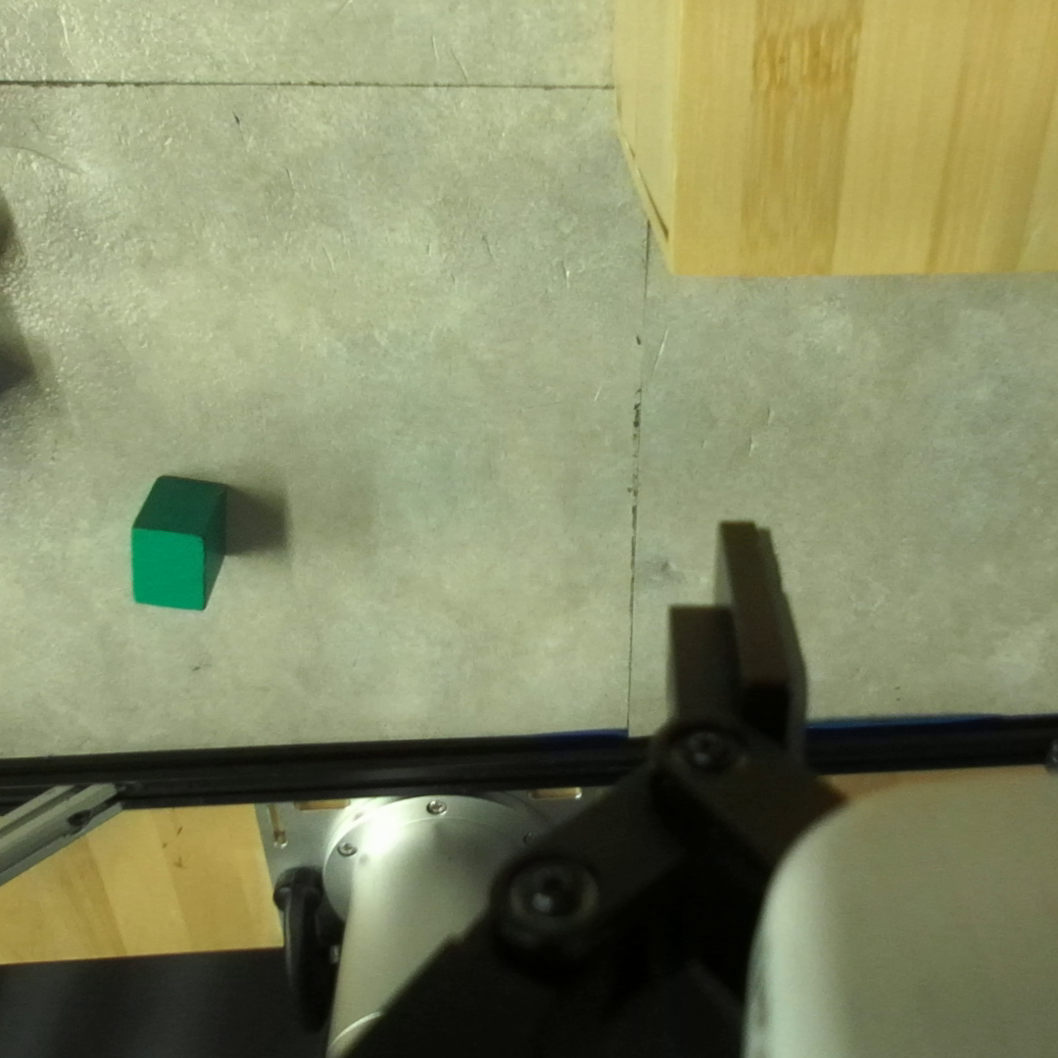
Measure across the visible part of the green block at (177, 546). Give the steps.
Real size ≈ 5.2 cm
Edge pixels: (171, 606), (184, 479)
Size in the image = √((184 - 171)² + (606 - 479)²) = 128 px
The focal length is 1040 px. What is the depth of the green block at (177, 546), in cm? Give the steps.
Depth = focal length · real size / size in the image = 1040 · 5.2 / 128 = 42.2 cm
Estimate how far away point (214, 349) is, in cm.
40.5
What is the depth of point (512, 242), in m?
0.393
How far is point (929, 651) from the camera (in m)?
0.520
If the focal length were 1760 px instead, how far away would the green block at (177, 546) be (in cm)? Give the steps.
Depth = focal length · real size / size in the image = 1760 · 5.2 / 128 = 71.5 cm
